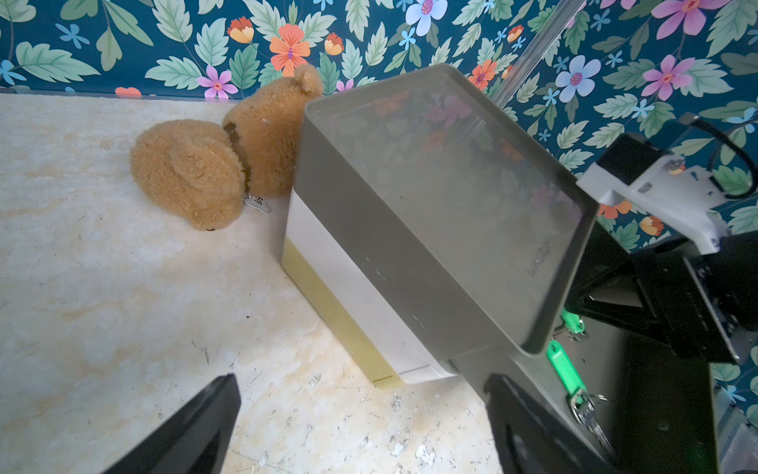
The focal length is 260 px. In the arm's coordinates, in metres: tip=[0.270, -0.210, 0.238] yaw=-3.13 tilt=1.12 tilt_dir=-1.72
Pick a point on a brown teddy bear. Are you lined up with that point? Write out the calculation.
Brown teddy bear: pixel (193, 160)
Spot straight below the gripper: (297, 422)
Offset right in the image: about -0.139 m
Offset up in the image: about 0.189 m
Image right, in the arm's axes = (cos(yaw), sin(yaw)) = (cos(-3.13), sin(-3.13)) = (-1.000, -0.012)
Image up, in the arm's axes = (-sin(yaw), cos(yaw)) = (0.012, -1.000)
Move = offset right * image right + offset up * image up = -0.139 * (-1.000, -0.012) + 0.189 * (0.012, -1.000) = (0.141, -0.187) m
Goal = tip + move = (0.270, -0.210) + (0.141, -0.187) = (0.411, -0.397) m
Distance to move = sqrt(0.141^2 + (-0.187)^2) = 0.234 m
Lined up (within 0.02 m)? 0.234 >= 0.02, so no
